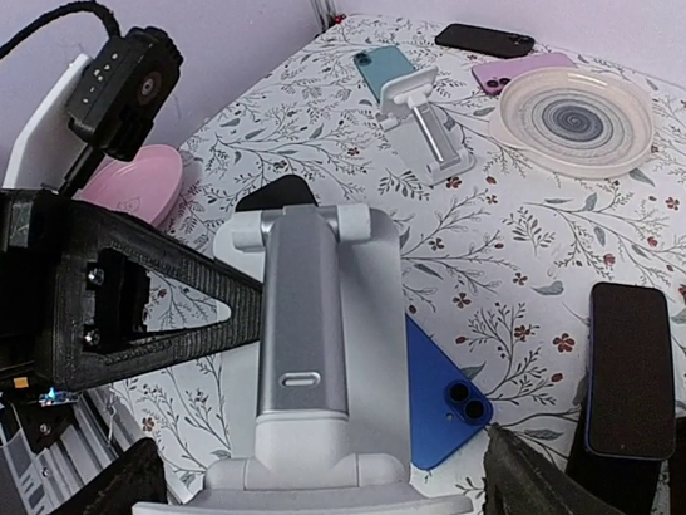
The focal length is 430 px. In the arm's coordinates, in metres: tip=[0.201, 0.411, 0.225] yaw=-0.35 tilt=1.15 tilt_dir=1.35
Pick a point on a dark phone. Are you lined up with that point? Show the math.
Dark phone: pixel (631, 372)
Going straight down, the gripper lands at: (324, 461)
Gap right in the image ≈ 0.173 m
Gap up in the image ≈ 0.060 m
Image right, in the arm's axes = (cos(yaw), sin(yaw)) = (cos(-0.35), sin(-0.35)) = (0.939, -0.343)
Image up, in the arm's axes = (-sin(yaw), cos(yaw)) = (0.343, 0.939)
Move = gap right × image right + gap up × image up = 0.173 × (0.939, -0.343) + 0.060 × (0.343, 0.939) = (0.183, -0.003) m
Target = tip + move = (0.201, 0.411) + (0.183, -0.003) = (0.384, 0.408) m
Length of the move = √(0.183² + (-0.003)²) = 0.183 m
Lined up (within 0.02 m)? 0.183 ≥ 0.02, so no
